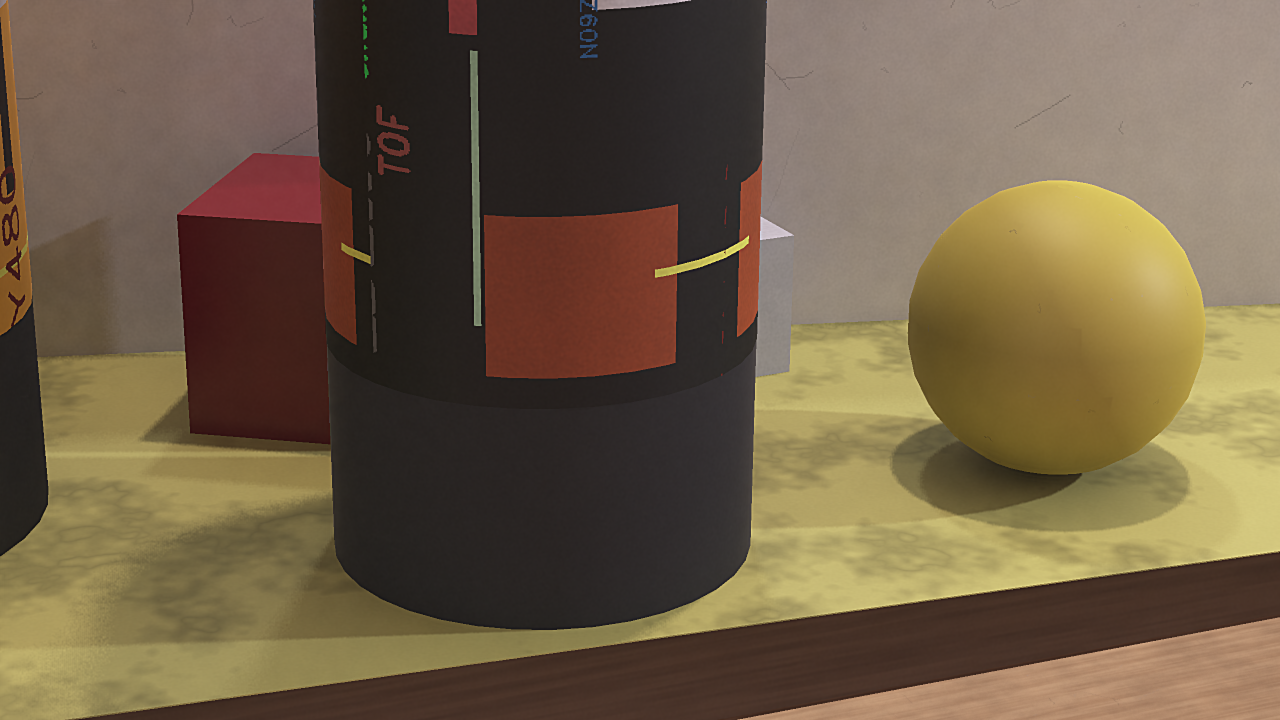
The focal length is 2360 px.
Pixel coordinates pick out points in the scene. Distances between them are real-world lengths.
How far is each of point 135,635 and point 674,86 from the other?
128 mm

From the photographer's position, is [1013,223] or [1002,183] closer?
[1013,223]

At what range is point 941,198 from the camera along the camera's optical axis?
0.538m

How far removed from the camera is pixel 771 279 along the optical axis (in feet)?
1.655

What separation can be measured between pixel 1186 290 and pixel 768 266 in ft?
0.320

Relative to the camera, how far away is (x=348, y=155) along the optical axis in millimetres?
384

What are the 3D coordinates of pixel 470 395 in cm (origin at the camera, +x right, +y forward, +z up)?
(-2.8, 38.4, -0.6)

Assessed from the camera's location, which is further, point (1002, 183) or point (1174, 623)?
point (1002, 183)

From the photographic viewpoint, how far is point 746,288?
0.401 metres

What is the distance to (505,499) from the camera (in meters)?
0.389

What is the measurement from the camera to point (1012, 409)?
43.6cm

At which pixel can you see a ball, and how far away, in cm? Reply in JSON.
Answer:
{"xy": [1056, 327], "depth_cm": 42.9}

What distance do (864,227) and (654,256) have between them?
16.5 cm

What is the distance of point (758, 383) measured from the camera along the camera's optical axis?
0.507 metres

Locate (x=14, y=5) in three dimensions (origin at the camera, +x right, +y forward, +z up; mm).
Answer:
(-130, 491, 74)

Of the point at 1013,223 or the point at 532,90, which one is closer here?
the point at 532,90

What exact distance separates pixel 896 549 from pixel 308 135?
0.165m

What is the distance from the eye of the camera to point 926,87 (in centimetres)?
52.8
